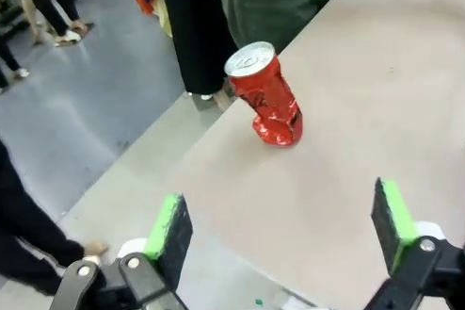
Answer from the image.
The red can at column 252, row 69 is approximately 48 mm in width.
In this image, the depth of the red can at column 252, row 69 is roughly 320 mm.
